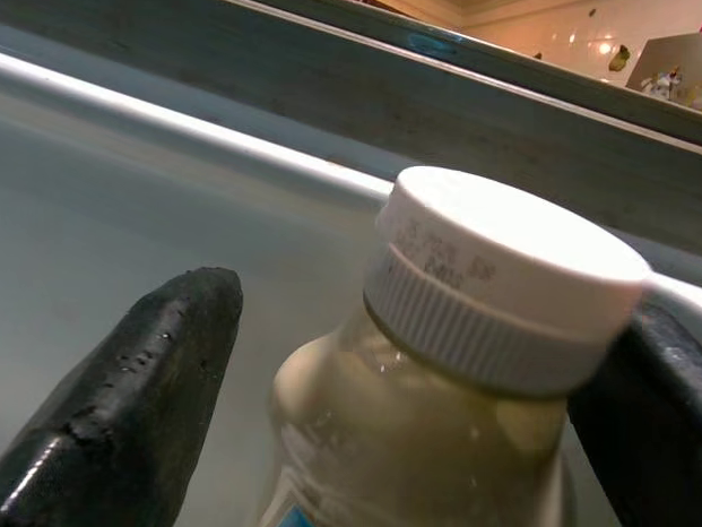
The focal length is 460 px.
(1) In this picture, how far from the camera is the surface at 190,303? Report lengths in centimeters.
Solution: 7.5 cm
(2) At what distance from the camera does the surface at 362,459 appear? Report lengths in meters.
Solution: 0.073 m
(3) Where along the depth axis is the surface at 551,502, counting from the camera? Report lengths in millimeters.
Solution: 78 mm
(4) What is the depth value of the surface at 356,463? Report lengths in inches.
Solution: 2.9 in
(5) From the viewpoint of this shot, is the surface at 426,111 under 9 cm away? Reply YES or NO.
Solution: NO
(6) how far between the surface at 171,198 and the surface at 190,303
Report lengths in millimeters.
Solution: 48 mm
